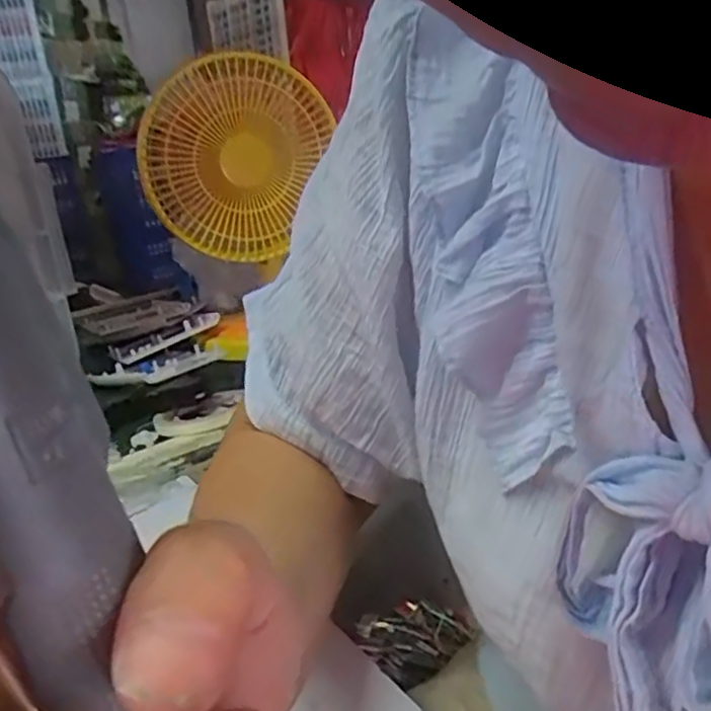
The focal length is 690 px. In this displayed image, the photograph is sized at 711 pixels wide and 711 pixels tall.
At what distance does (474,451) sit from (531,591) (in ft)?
0.19

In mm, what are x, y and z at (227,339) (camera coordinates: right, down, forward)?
(-152, -19, 812)

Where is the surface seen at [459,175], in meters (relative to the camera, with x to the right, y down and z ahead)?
(0.037, -0.063, 0.241)

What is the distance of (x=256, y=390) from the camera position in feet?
1.20

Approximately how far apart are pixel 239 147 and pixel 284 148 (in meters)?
0.05

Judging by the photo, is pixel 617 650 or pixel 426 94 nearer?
pixel 617 650

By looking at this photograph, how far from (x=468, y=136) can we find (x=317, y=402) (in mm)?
140

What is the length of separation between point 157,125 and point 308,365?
0.47 m

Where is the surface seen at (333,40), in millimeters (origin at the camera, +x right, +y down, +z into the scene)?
(-69, -1002, 2178)

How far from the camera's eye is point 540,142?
226mm

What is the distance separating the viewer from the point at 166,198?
2.460 ft

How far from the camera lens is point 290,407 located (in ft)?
1.14

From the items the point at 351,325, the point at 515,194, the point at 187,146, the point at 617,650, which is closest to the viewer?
the point at 617,650

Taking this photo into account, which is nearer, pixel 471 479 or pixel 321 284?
pixel 471 479

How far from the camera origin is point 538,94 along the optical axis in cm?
22.4

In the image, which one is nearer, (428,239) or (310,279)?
(428,239)

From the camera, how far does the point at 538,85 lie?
0.23 metres

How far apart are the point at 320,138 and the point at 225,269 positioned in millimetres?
245

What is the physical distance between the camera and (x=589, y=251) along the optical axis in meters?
0.20

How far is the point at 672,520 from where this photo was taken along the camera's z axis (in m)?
0.18

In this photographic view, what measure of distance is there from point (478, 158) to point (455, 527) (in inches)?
6.13

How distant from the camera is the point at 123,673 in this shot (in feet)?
0.34

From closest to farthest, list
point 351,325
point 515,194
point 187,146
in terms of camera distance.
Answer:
point 515,194
point 351,325
point 187,146
